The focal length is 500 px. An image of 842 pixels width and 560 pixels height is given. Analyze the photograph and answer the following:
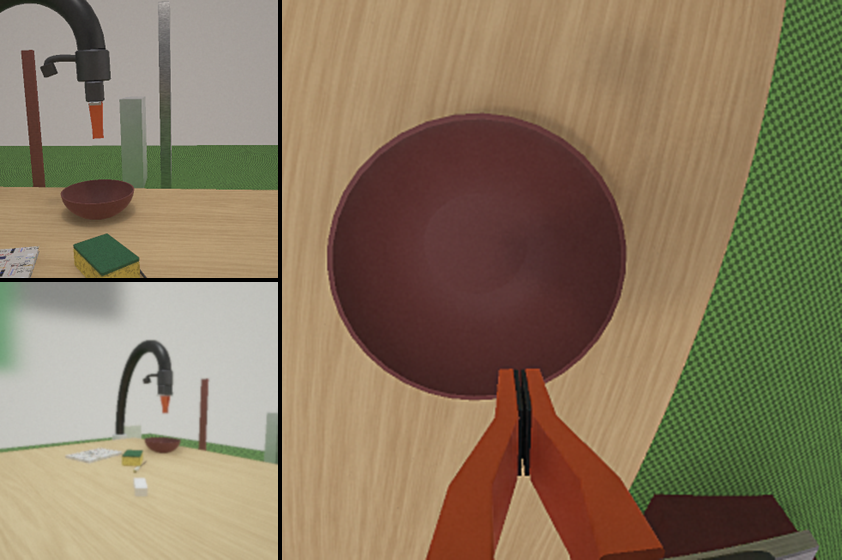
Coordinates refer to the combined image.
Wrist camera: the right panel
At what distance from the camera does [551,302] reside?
310 millimetres

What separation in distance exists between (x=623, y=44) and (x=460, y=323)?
20.2 centimetres

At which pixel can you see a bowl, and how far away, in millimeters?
(475, 254), 303 millimeters

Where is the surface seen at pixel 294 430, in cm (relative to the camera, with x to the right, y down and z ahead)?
(-19.9, 11.5, 32.5)

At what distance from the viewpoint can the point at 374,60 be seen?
257 mm

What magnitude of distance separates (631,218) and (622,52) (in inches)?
4.16

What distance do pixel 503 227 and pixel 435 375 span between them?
99 mm

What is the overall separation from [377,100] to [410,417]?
21.9 cm

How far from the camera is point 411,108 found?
271 millimetres

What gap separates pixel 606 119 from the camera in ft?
0.967

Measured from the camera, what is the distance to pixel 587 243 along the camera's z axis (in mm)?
293

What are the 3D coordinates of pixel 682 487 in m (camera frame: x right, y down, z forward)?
(0.377, 0.617, 1.387)

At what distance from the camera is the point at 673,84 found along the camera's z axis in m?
0.295

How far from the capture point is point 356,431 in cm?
33.4

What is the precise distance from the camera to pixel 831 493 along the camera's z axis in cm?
157.7
